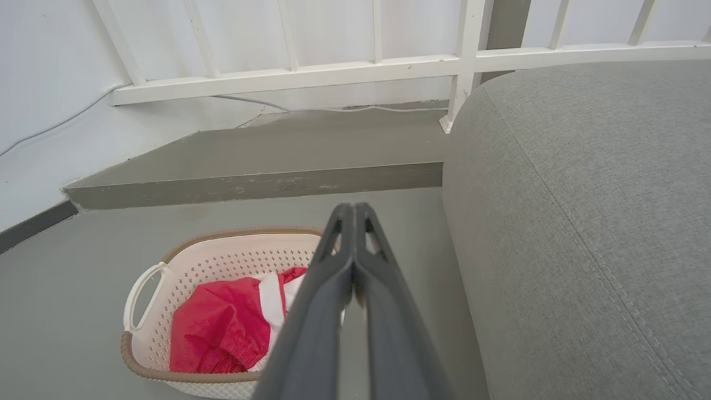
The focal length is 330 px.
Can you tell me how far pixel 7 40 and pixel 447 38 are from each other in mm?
1026

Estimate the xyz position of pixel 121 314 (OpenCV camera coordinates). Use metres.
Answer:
(-0.431, 0.211, 0.575)

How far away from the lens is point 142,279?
434mm

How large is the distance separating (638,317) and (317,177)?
621mm

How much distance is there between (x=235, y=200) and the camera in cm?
78.8

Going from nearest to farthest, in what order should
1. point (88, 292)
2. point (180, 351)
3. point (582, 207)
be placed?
point (582, 207) < point (180, 351) < point (88, 292)

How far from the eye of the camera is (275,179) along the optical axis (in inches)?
29.63

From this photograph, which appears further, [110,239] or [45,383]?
[110,239]

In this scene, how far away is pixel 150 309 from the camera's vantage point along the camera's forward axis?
17.29 inches

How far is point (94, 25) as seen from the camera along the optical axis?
65.2 cm

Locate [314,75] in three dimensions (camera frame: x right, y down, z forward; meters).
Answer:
(-0.091, -0.284, 0.721)

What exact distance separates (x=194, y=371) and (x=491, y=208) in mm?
432

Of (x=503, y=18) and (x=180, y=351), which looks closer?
(x=180, y=351)

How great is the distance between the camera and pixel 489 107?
419 millimetres

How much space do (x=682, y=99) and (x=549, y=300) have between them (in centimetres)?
26.2

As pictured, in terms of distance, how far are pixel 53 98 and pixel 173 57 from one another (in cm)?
28.4

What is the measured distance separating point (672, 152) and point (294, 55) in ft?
2.151

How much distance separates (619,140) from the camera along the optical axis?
0.964 feet

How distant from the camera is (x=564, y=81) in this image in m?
0.393

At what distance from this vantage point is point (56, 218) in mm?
771

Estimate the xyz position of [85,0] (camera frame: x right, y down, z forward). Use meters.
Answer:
(-0.573, -0.422, 0.620)

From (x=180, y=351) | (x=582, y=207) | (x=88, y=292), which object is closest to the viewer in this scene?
(x=582, y=207)

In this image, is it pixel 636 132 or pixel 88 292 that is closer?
pixel 636 132
